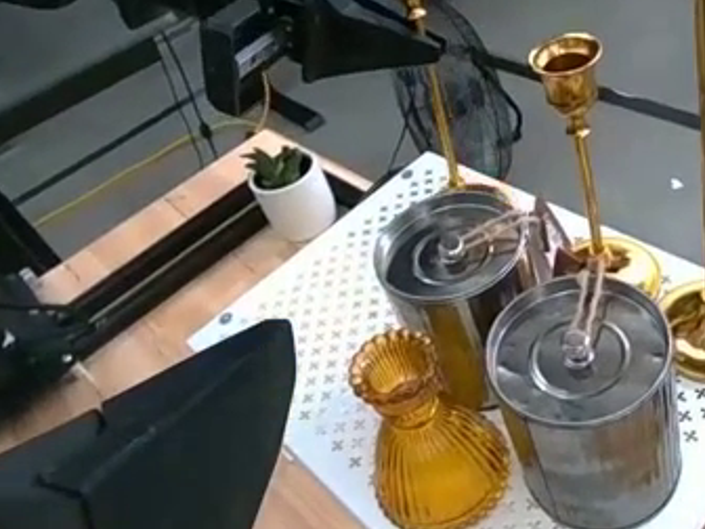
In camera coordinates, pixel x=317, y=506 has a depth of 54 centimeters.
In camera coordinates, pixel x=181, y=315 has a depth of 76 centimeters.
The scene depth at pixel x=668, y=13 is 244 centimeters.
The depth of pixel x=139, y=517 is 7 centimeters.
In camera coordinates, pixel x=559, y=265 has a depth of 30 centimeters.
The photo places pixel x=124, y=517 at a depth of 7 centimeters.
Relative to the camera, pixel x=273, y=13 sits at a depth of 38 centimeters.
